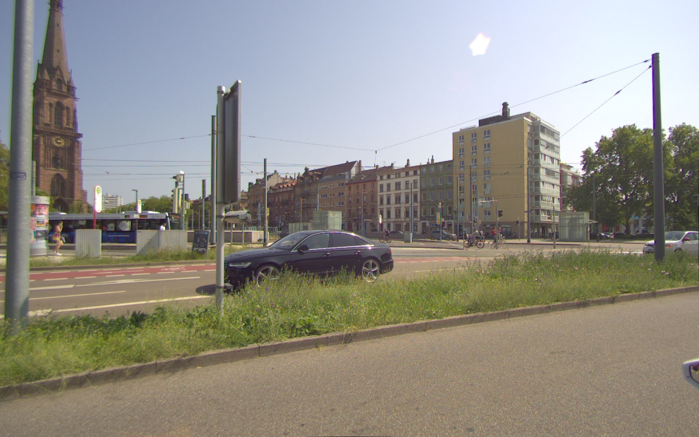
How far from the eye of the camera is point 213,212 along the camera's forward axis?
16.9 ft

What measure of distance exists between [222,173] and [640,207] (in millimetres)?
88364

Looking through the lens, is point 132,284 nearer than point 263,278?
No

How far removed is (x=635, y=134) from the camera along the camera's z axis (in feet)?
210

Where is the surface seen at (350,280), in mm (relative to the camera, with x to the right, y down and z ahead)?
(-45, 1210, 7609)

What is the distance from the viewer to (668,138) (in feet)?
213

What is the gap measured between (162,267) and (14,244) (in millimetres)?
8861

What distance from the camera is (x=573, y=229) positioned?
174 feet

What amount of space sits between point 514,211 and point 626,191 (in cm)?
1839

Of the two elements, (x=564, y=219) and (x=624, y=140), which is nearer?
(x=564, y=219)

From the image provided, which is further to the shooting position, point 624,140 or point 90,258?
point 624,140

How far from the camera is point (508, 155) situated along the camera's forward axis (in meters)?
71.4

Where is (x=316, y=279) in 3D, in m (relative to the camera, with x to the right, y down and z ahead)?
(-0.74, 1.16, 7.41)

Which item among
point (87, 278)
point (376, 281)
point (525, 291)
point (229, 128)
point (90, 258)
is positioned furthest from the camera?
point (90, 258)

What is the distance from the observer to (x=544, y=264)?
33.0ft

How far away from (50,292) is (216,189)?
5840 millimetres

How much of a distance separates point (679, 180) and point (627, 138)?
55.4 ft

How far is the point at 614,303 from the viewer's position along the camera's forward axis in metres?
6.88

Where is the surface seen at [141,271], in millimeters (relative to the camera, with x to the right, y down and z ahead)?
(-6669, 1527, 11364)

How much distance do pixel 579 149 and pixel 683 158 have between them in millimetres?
15509

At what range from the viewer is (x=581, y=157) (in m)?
71.6

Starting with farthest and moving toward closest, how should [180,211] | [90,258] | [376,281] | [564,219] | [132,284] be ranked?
[564,219]
[180,211]
[90,258]
[132,284]
[376,281]

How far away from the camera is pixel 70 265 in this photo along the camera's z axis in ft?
41.5
